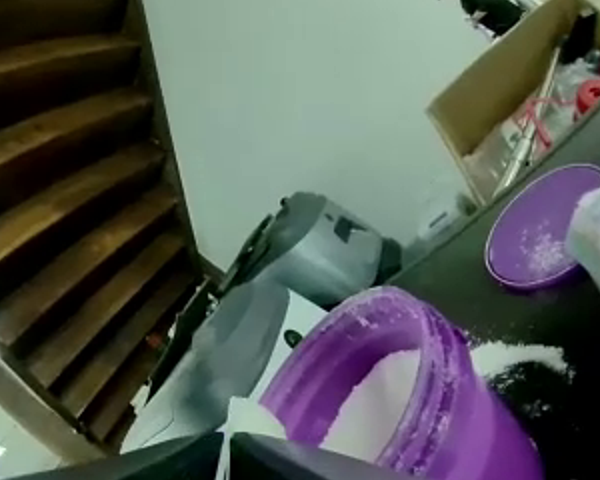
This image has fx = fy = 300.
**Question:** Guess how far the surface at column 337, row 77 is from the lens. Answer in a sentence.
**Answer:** The camera sees the surface at column 337, row 77 at a depth of 129.2 centimetres.

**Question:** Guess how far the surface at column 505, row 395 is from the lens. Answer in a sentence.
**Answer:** The camera sees the surface at column 505, row 395 at a depth of 22.0 centimetres.

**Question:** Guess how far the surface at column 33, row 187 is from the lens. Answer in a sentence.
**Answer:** The camera sees the surface at column 33, row 187 at a depth of 87.4 centimetres.

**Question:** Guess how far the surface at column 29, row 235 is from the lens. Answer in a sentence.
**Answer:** The camera sees the surface at column 29, row 235 at a depth of 80.1 centimetres.

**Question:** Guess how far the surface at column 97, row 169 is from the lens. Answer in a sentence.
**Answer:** The camera sees the surface at column 97, row 169 at a depth of 115.4 centimetres.

